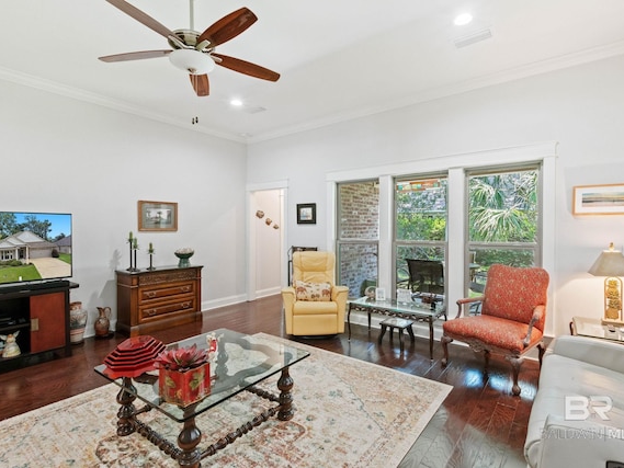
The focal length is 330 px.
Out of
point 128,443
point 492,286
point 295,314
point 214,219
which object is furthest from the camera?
point 214,219

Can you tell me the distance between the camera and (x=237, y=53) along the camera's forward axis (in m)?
3.22

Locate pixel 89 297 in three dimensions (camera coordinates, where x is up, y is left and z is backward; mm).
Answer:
(-822, 2873, -4364)

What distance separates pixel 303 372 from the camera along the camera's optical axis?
3079 millimetres

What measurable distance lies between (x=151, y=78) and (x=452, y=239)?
3991 millimetres

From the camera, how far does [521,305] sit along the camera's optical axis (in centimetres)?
313

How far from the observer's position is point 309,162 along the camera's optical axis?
5274mm

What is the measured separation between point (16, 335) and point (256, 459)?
3.09m

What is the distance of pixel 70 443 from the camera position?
212 centimetres

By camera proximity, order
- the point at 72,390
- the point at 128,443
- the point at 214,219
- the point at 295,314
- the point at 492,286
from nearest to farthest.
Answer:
1. the point at 128,443
2. the point at 72,390
3. the point at 492,286
4. the point at 295,314
5. the point at 214,219

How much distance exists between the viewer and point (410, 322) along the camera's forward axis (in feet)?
12.9

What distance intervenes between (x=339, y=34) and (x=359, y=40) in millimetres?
198

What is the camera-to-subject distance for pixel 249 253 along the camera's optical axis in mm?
6210

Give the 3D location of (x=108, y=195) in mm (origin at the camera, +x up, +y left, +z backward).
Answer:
(515, 2728, -4515)

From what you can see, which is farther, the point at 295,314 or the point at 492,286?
the point at 295,314

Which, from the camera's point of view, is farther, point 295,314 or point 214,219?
point 214,219

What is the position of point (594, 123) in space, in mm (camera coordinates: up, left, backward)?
(1070, -2734, -3083)

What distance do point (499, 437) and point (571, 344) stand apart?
81cm

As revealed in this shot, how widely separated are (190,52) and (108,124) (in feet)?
9.97

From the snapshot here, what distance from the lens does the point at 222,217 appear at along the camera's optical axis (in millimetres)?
5869

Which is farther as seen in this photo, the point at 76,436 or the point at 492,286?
the point at 492,286

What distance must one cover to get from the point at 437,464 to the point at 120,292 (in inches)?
169

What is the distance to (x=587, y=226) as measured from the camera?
3.13 m
